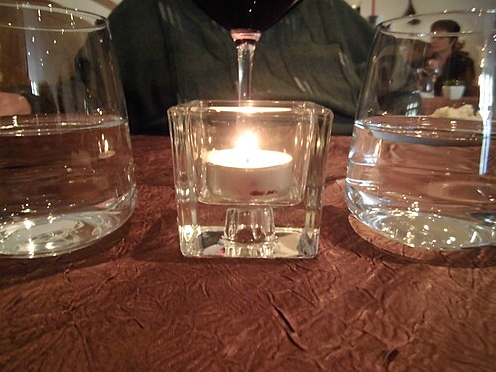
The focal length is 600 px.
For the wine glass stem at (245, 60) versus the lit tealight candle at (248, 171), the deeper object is the wine glass stem.
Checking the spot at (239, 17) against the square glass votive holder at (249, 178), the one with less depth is the square glass votive holder at (249, 178).
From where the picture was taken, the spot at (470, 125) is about 11.6 in away.
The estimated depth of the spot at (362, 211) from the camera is 12.1 in.
